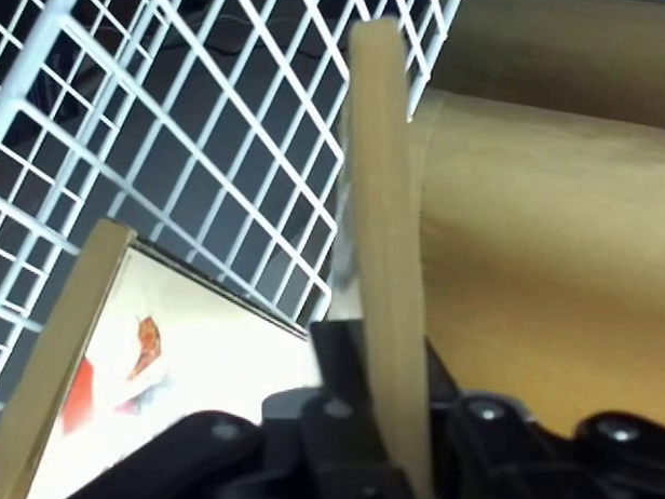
Query: Checking: how far is pixel (403, 364) from my camera right now?
[A] 13.7 cm [B] 8.3 cm [C] 5.0 cm [D] 3.0 cm
Result: A
Query: From where the camera sits, does pixel (662, 495) lie nearer than pixel (364, 335)?
[A] No [B] Yes
Result: B
Query: Depth to pixel (646, 474), please.
[A] 24.3 cm [B] 2.7 cm [C] 5.6 cm [D] 11.6 cm
Result: D
Query: I need the actual distance from pixel (358, 390) to pixel (364, 335), not the on-screen one. In centimetres, please.
Result: 1.2 cm.
Query: Which object has the greater depth, pixel (613, 94) or pixel (358, 390)?
[A] pixel (358, 390) [B] pixel (613, 94)
Result: B
Query: Could you tell me how far apart pixel (662, 495) and pixel (403, 364) really are?
[A] 1.5 cm [B] 4.2 cm [C] 2.5 cm
Result: B
Query: Depth estimate for pixel (72, 483), please.
[A] 48.1 cm [B] 22.3 cm
Result: B
